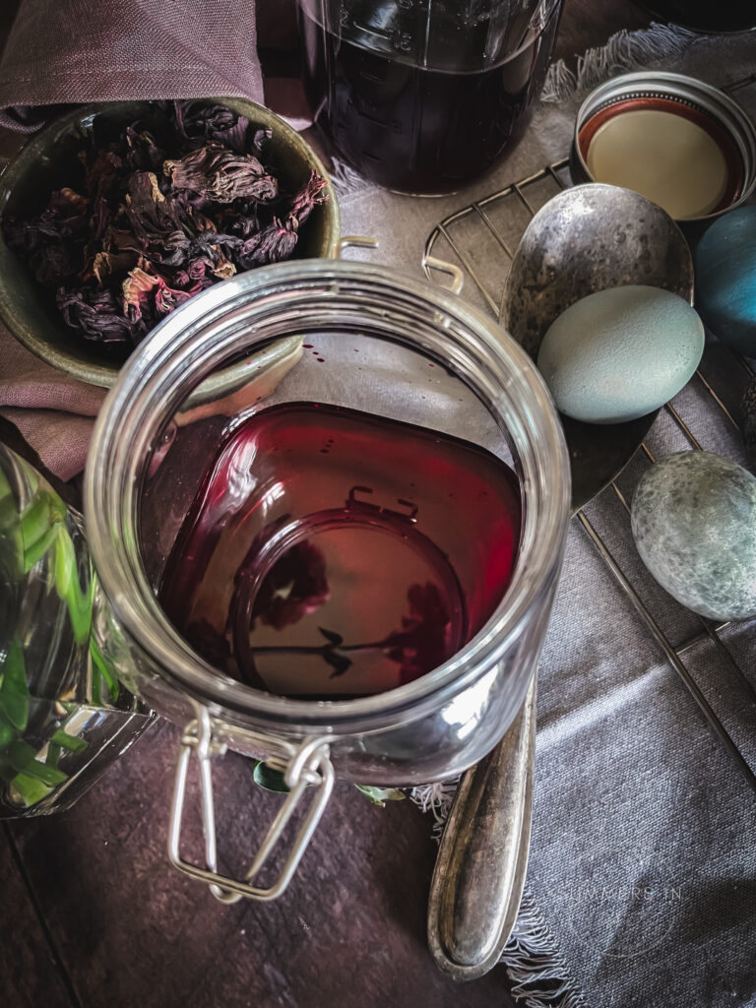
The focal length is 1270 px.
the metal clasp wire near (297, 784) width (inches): 1.5
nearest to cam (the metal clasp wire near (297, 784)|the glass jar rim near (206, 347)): metal clasp wire
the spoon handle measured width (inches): 1.0
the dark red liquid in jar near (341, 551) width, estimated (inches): 4.0
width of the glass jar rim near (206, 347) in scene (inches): 4.5
